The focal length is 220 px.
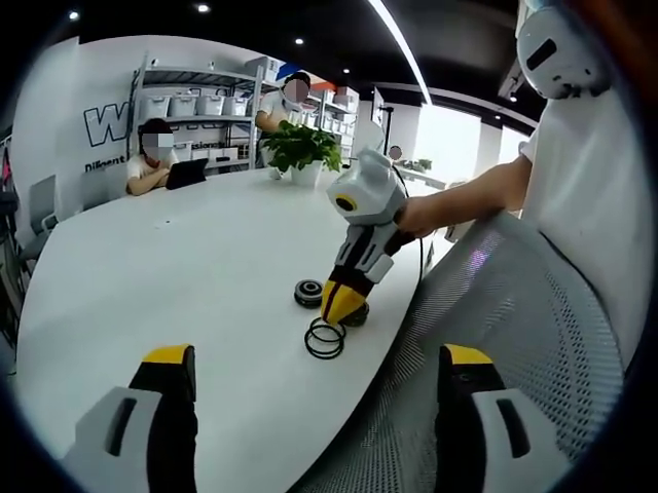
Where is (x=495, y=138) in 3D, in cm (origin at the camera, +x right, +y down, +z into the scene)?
(424.4, -276.8, 362.8)

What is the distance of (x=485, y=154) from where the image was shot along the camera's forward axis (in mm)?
3917

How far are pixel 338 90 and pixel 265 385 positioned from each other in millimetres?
5504

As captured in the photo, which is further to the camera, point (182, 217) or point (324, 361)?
point (182, 217)

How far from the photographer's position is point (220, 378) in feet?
0.566

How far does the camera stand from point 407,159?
196.09 inches

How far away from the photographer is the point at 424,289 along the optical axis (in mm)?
351

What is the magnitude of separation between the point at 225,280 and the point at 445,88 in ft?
17.378

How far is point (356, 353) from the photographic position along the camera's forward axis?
8.92 inches

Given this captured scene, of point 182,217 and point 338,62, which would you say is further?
point 338,62

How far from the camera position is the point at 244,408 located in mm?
150

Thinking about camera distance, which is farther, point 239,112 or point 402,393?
point 239,112

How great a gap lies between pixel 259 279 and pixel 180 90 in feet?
9.829

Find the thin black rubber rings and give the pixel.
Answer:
(326, 340)

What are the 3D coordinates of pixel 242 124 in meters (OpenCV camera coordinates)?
(-1.192, -1.795, 2.608)

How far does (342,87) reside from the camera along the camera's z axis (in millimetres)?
4056

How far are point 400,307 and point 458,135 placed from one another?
577.5cm

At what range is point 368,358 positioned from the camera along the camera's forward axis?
0.221 meters

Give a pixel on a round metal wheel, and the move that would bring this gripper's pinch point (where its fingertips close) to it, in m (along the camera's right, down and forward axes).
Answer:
[309, 293], offset (-0.023, 0.001, 0.171)
